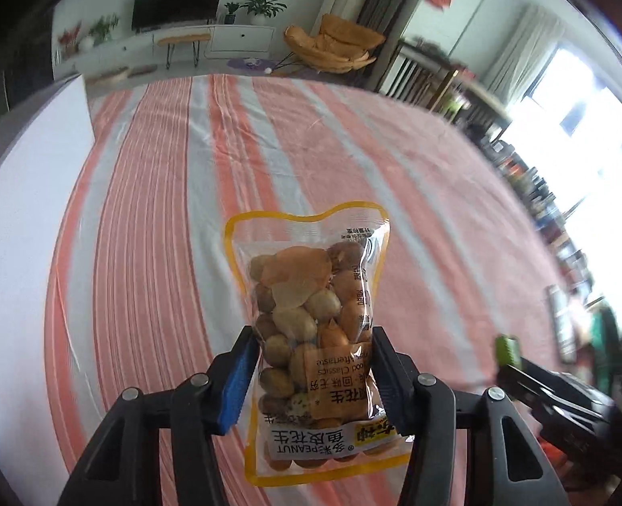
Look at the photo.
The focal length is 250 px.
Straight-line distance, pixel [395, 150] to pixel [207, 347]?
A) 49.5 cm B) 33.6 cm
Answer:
B) 33.6 cm
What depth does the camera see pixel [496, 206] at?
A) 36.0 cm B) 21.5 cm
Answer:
A) 36.0 cm
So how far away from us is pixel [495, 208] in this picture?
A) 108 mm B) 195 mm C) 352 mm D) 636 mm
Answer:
C) 352 mm
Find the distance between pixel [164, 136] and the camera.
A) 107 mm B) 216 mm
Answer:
B) 216 mm
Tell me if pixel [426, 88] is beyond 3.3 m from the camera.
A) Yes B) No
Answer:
B) No
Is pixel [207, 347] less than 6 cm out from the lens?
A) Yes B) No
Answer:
B) No
